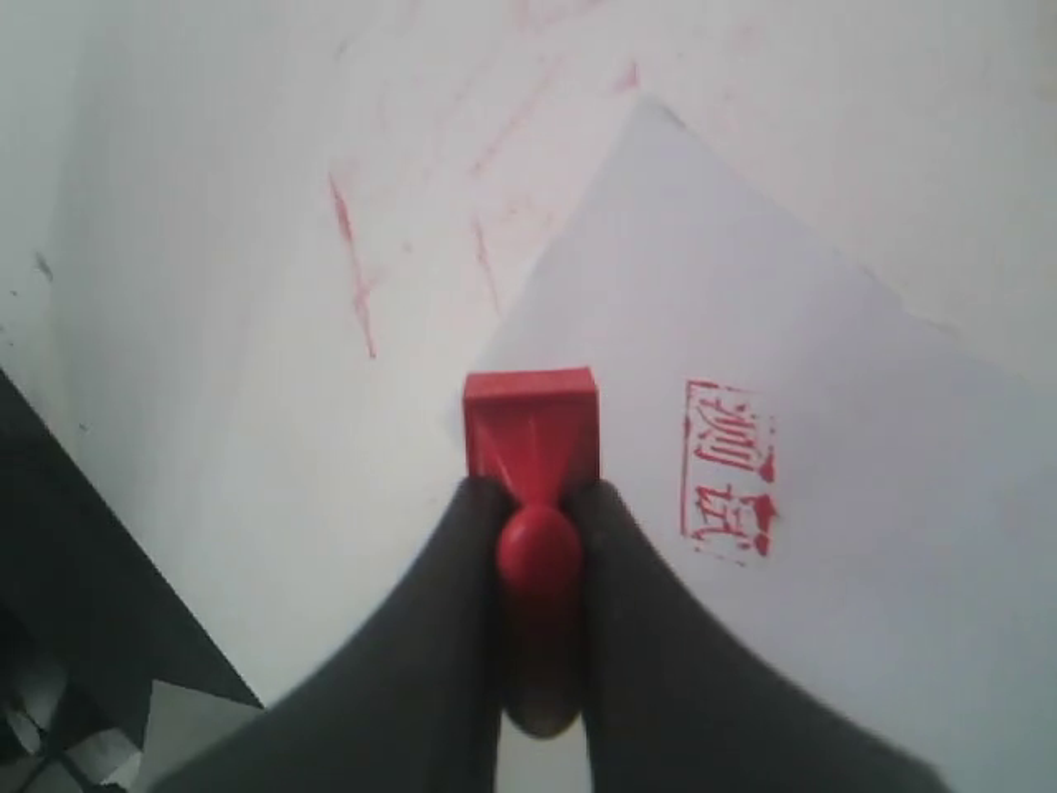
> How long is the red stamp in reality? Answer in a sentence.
At full length, the red stamp measures close to 3.8 cm.
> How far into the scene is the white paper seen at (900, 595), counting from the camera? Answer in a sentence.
The white paper seen at (900, 595) sits 16.0 cm from the camera.
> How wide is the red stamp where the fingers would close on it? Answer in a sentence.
The width of the red stamp is 1.9 cm.
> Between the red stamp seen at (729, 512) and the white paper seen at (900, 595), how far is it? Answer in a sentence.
The estimated distance from the red stamp seen at (729, 512) to the white paper seen at (900, 595) is 3.6 cm.
